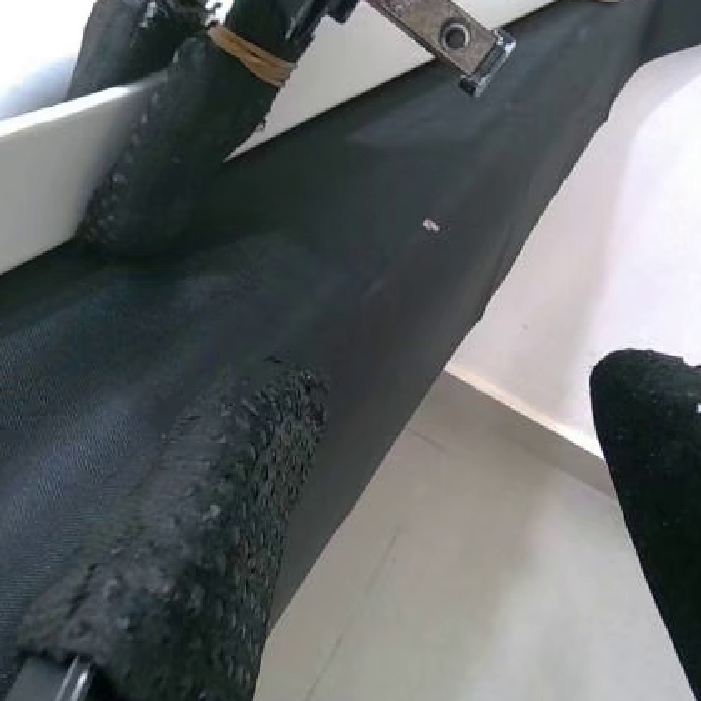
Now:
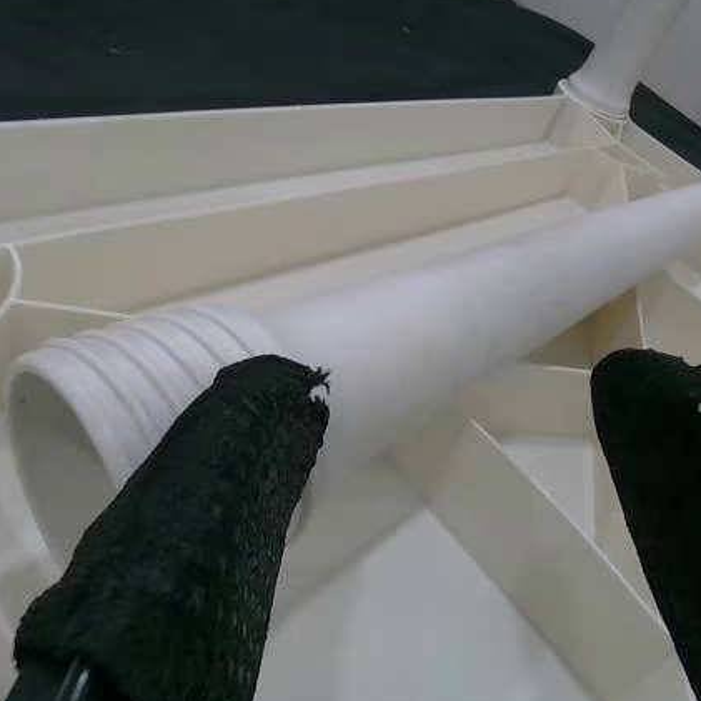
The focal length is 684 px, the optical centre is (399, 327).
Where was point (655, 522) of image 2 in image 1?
on the gripper
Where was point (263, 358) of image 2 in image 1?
on the gripper
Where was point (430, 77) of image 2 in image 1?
out of view
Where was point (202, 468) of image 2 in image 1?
on the gripper
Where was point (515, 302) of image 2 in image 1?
out of view
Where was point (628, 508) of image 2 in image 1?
on the gripper
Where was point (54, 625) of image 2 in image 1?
on the gripper
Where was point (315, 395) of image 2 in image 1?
on the gripper
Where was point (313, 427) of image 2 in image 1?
on the gripper
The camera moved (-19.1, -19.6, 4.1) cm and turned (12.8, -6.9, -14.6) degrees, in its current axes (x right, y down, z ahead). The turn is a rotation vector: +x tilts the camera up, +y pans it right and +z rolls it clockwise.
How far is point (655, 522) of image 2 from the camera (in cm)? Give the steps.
Same point in image 1: it moves with the camera, so can't triangulate
Estimated depth ~ 8.2 cm
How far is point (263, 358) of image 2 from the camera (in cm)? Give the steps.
Same point in image 1: it moves with the camera, so can't triangulate
Estimated depth ~ 9.3 cm
